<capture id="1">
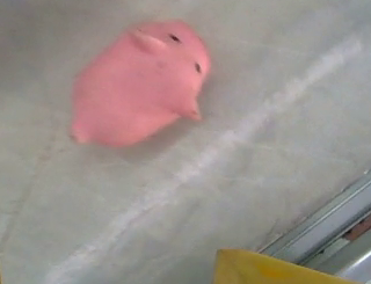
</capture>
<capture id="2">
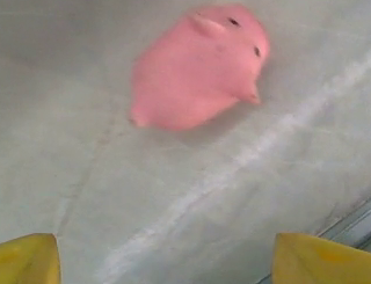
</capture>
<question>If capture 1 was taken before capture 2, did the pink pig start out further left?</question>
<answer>yes</answer>
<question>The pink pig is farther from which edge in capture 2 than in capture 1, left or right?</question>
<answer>left</answer>
